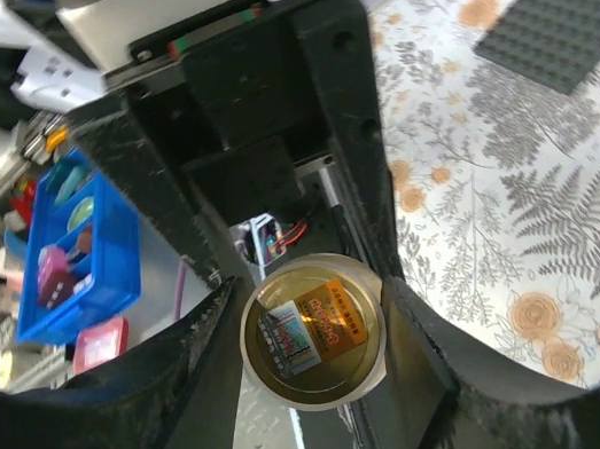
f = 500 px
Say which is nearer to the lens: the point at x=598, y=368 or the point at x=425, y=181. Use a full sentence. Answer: The point at x=598, y=368 and the point at x=425, y=181 differ in depth, and the closer of them is the point at x=598, y=368.
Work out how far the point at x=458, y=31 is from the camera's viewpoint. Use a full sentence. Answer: In this image, the depth of the point at x=458, y=31 is roughly 57.3 cm.
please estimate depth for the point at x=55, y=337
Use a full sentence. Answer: Measured from the camera, the point at x=55, y=337 is 77.4 cm away.
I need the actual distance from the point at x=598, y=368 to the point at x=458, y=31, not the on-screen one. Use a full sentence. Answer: The actual distance between the point at x=598, y=368 and the point at x=458, y=31 is close to 39.8 cm.
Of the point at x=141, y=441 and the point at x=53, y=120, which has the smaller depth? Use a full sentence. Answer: Between the point at x=141, y=441 and the point at x=53, y=120, the lens is nearest to the point at x=141, y=441.
